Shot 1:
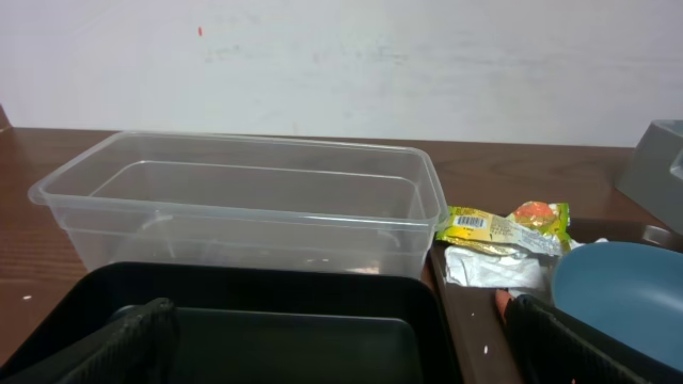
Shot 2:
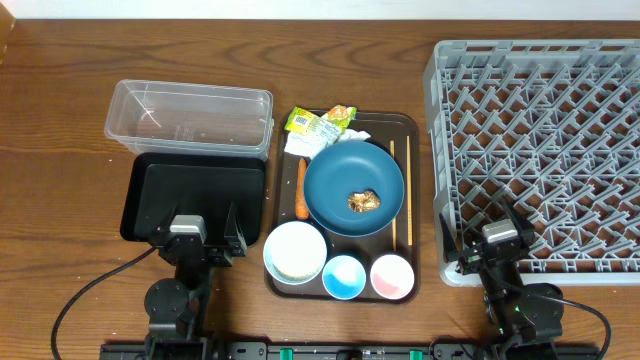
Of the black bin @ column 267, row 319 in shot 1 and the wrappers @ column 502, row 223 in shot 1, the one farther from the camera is the wrappers.
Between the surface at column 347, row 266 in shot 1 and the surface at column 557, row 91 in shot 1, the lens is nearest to the surface at column 347, row 266 in shot 1.
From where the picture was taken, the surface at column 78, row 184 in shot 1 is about 291 millimetres away.
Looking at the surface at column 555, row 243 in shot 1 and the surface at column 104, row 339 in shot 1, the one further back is the surface at column 555, row 243 in shot 1.
